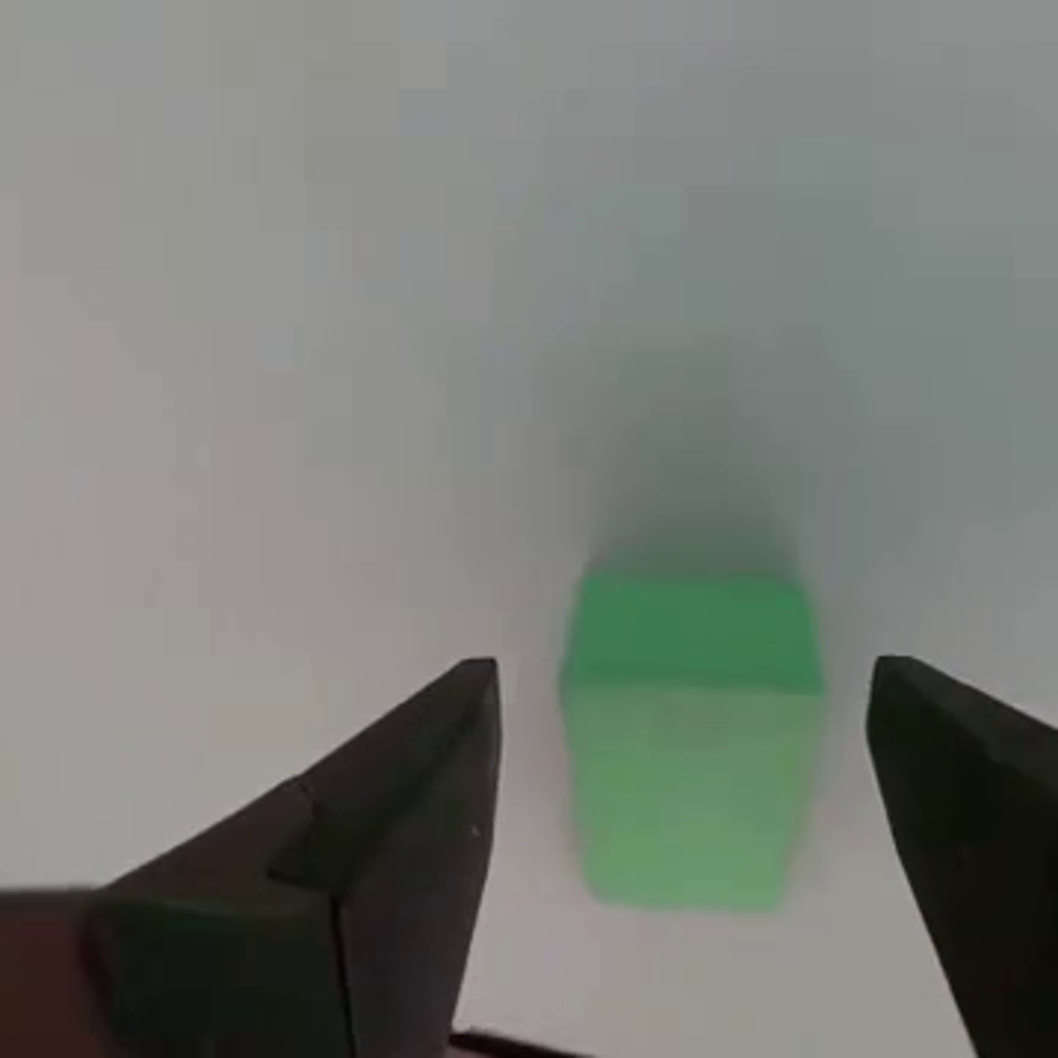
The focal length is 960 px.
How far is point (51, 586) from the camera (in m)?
0.148
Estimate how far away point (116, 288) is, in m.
0.127
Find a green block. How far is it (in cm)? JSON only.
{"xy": [684, 737], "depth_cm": 12.1}
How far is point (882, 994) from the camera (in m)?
0.166
